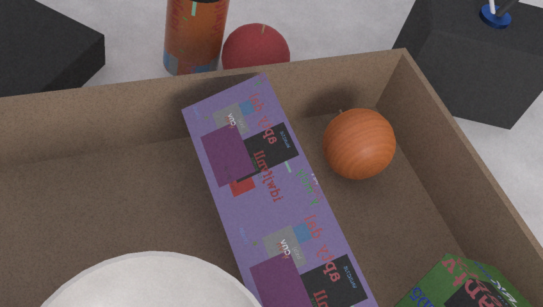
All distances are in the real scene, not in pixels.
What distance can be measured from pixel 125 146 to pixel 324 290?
223 mm

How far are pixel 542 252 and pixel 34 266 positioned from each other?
36.2 cm

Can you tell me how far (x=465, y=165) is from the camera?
461 millimetres

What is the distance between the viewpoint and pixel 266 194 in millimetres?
379

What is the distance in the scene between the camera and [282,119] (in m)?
0.403

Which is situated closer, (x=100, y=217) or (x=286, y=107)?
(x=100, y=217)

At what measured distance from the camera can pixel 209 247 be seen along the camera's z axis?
438mm

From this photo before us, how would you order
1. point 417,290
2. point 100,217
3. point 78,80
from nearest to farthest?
1. point 417,290
2. point 100,217
3. point 78,80

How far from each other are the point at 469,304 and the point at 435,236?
142mm

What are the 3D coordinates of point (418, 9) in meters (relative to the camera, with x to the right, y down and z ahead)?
(0.145, -0.141, 0.560)

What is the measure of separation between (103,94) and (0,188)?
0.356 ft

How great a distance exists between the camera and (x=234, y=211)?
0.378 metres

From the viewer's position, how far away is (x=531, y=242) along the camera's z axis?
41.2 cm

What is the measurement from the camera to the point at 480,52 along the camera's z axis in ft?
1.699

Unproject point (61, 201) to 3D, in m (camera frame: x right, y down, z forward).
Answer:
(-0.161, 0.037, 0.436)

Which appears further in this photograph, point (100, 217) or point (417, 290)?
point (100, 217)

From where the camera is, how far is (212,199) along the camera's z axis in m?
0.464

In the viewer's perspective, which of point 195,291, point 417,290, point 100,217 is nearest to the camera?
point 195,291

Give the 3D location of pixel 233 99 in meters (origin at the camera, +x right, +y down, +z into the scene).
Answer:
(-0.028, -0.040, 0.421)

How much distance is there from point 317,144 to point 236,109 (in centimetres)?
12.8

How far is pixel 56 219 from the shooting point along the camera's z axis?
1.397 feet

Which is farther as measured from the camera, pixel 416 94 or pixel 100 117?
pixel 416 94

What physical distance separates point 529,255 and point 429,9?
0.239 meters
